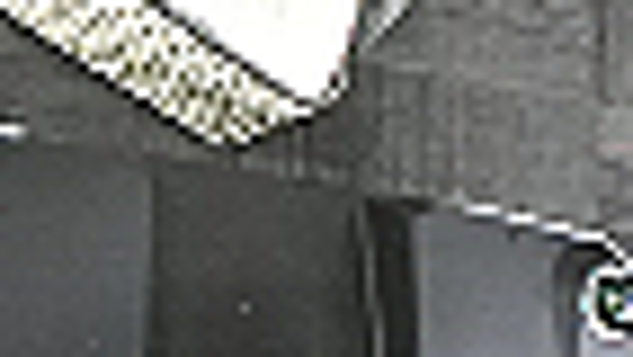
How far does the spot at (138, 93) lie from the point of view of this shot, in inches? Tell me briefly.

Seen from the camera, the spot at (138, 93) lies at a depth of 28.8 in.

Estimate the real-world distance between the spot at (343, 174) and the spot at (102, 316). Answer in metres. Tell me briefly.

Going straight from the spot at (343, 174) to the spot at (102, 316) covers 0.473 m.

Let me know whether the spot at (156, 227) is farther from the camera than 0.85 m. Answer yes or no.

No.

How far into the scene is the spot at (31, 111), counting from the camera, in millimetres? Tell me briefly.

From the viewpoint of this photo, the spot at (31, 111) is 693 mm away.

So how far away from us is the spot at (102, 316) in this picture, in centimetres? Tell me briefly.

The spot at (102, 316) appears at a camera distance of 42.7 cm.

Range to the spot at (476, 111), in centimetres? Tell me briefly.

In camera coordinates, the spot at (476, 111) has a depth of 98.5 cm.

